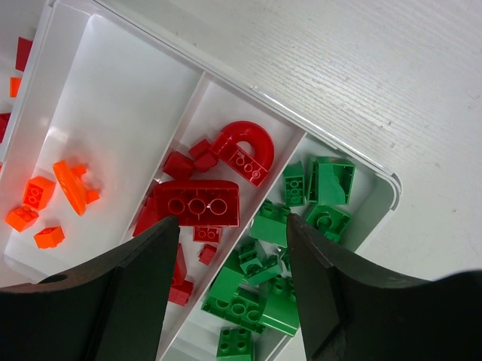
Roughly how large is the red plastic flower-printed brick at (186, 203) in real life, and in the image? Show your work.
Real size ≈ 6.2 cm
Edge pixels: (157, 203), (239, 203)
Apparent size = 239 − 157 = 82 px
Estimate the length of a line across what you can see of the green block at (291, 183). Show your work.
Real size ≈ 1.6 cm
Edge pixels: (284, 184), (304, 183)
Apparent size = √((304 − 284)² + (184 − 183)²) = 20 px
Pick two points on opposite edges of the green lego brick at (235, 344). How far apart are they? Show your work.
Real size ≈ 3.2 cm
Edge pixels: (218, 344), (253, 344)
Apparent size = 253 − 218 = 35 px
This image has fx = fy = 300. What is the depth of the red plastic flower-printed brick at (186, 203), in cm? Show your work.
Distance from the camera = focal length × real size / apparent size = 300 × 6.2 / 82 = 22.7 cm
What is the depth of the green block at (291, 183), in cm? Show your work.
Distance from the camera = focal length × real size / apparent size = 300 × 1.6 / 20 = 24.0 cm
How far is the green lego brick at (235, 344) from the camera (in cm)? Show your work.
Distance from the camera = focal length × real size / apparent size = 300 × 3.2 / 35 = 27.4 cm
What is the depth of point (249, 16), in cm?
22.0
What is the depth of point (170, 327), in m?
0.299
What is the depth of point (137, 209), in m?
0.238
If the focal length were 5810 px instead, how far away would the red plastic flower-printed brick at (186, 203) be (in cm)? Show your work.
Distance from the camera = focal length × real size / apparent size = 5810 × 6.2 / 82 = 439.3 cm
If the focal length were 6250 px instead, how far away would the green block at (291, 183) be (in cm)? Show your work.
Distance from the camera = focal length × real size / apparent size = 6250 × 1.6 / 20 = 500.0 cm
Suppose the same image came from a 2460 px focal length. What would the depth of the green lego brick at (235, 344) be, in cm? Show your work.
Distance from the camera = focal length × real size / apparent size = 2460 × 3.2 / 35 = 224.9 cm
